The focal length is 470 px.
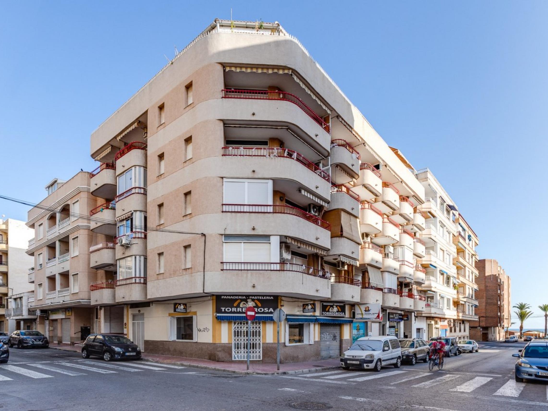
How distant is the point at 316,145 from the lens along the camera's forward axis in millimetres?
27735

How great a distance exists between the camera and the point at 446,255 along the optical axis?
59.7 meters

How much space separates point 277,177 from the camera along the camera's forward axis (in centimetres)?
2442

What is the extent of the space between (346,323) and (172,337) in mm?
11641

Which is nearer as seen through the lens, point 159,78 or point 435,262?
point 159,78

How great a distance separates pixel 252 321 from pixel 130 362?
6161 millimetres

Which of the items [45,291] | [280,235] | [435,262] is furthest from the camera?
[435,262]

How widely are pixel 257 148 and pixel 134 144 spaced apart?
9.88 m

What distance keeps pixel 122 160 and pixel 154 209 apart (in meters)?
5.01

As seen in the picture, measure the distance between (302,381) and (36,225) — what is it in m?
37.2

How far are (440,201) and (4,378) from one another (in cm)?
5349

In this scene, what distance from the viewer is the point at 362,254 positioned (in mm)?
34056

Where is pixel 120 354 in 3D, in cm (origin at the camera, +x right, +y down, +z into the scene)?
(-751, 729, 2309)

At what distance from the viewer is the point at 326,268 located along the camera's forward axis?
102 feet

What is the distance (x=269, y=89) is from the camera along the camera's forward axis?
26752 millimetres

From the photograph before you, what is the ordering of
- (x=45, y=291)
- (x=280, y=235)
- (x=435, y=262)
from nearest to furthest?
1. (x=280, y=235)
2. (x=45, y=291)
3. (x=435, y=262)

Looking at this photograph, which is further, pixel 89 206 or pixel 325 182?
pixel 89 206

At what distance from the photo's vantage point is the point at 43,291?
137ft

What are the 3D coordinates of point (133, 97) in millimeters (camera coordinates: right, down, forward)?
(-9514, -7294, 31854)

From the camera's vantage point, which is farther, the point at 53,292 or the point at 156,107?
the point at 53,292

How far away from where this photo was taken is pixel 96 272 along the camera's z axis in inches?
1412

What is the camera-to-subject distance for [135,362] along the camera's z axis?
22666mm

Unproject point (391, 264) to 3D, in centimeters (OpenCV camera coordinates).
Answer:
(955, 480, 3826)
